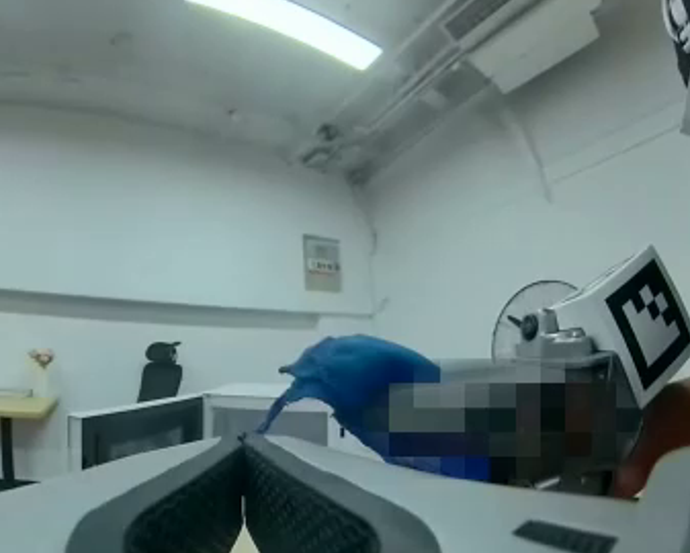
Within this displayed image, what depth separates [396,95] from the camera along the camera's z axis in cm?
254.2

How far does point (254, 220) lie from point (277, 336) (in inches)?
41.81

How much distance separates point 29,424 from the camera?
4.045 ft

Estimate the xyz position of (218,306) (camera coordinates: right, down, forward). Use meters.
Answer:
(-0.981, 0.238, 2.285)

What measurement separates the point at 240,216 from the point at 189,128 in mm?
948

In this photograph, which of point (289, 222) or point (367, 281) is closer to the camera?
point (289, 222)

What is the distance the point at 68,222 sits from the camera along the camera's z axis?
1.612 metres

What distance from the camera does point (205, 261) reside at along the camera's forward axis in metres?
2.278

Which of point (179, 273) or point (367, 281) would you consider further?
point (367, 281)

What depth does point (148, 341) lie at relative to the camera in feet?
6.318

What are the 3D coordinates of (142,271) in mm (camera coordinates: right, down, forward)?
(-1461, -46, 1931)

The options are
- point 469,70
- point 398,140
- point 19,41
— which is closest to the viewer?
point 19,41

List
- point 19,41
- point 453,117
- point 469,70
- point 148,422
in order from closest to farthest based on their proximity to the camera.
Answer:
point 148,422 < point 19,41 < point 469,70 < point 453,117

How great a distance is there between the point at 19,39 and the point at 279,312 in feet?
10.138

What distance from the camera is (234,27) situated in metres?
1.752

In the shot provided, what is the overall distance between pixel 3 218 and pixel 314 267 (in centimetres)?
267.8

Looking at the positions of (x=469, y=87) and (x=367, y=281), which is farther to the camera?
(x=367, y=281)

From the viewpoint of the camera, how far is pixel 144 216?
2.003 metres

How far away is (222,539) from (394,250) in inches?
126.89

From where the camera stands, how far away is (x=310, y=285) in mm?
2897

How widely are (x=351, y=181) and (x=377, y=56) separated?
178.0cm

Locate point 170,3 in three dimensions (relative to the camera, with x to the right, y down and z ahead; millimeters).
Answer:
(-966, -1850, 1432)

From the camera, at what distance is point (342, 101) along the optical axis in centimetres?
252.9
